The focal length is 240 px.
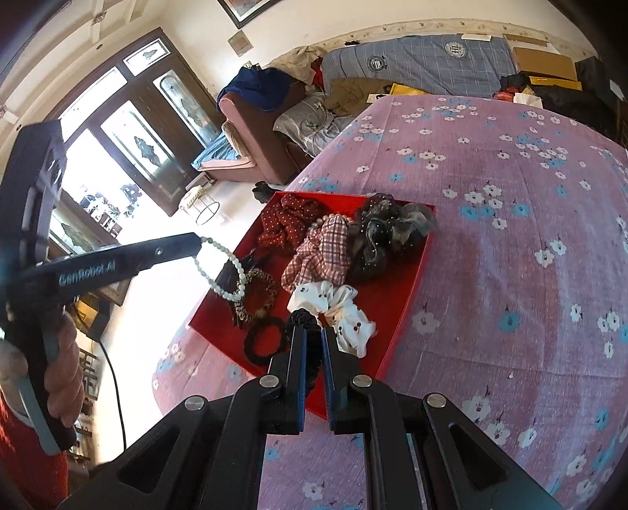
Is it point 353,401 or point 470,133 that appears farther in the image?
point 470,133

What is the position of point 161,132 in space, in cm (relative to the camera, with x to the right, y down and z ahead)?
(-203.8, -188.7, 242.8)

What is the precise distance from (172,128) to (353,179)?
3.452 m

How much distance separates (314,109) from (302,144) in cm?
30.6

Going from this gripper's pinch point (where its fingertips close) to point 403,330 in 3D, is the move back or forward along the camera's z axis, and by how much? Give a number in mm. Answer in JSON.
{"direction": "forward", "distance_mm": 81}

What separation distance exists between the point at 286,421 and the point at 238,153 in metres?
2.051

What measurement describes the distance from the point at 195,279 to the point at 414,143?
1.854 metres

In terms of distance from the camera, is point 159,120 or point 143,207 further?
point 143,207

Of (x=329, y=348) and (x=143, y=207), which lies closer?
(x=329, y=348)

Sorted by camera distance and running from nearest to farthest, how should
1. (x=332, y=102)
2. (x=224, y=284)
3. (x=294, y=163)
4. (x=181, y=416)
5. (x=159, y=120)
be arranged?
1. (x=181, y=416)
2. (x=224, y=284)
3. (x=332, y=102)
4. (x=294, y=163)
5. (x=159, y=120)

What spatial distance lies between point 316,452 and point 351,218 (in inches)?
10.97

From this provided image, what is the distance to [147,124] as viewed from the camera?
2.243m

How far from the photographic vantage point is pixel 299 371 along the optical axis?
0.086 m

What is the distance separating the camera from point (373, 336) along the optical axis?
19.7 cm

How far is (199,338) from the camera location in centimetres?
30.7

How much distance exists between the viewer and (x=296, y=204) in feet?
1.046

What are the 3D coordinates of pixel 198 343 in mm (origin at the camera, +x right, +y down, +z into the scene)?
(-157, 102, 303)

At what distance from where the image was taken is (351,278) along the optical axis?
0.237 m

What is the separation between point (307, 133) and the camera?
55.58 inches

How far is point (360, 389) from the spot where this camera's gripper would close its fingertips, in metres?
0.058

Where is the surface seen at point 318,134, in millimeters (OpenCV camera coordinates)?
(53, -863, 1357)

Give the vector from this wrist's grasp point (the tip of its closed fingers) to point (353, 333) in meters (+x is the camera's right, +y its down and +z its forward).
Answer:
(0.035, 0.016, 0.066)

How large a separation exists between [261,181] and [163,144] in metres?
2.001

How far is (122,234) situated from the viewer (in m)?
3.649

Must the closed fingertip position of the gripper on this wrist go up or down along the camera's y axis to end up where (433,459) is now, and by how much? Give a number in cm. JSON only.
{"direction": "down", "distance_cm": 1.6}

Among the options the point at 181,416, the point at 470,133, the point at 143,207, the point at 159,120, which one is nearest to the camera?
the point at 181,416

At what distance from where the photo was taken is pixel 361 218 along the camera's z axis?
0.816 ft
